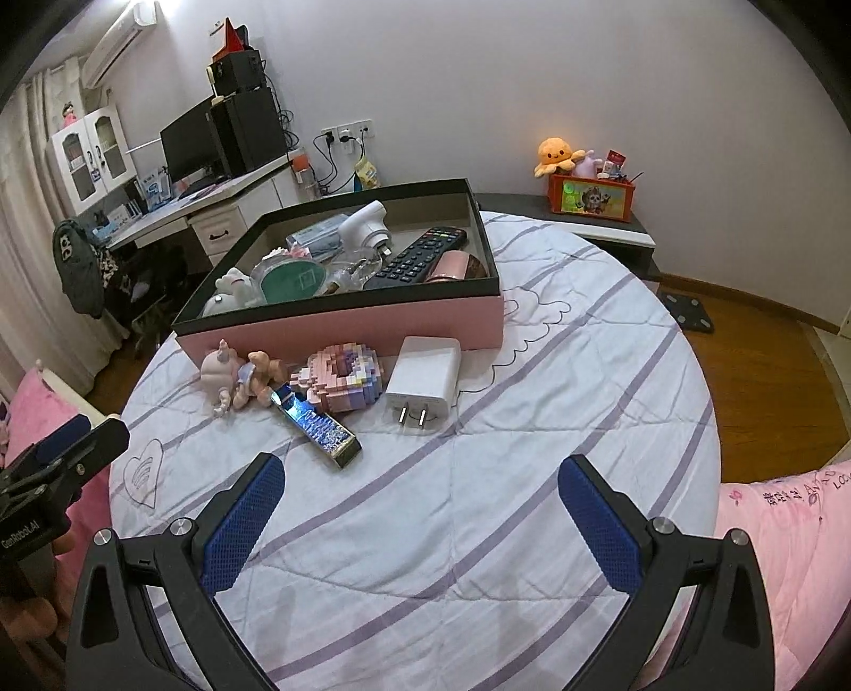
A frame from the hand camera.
A gripper closing on the white plug adapter at (x=424, y=380) needs an opening of about 41 mm.
A straight line from the black remote at (x=412, y=264) to the white plug adapter at (x=424, y=380) would be 134 mm long.
Looking through the camera, the black remote is about 290 mm away.
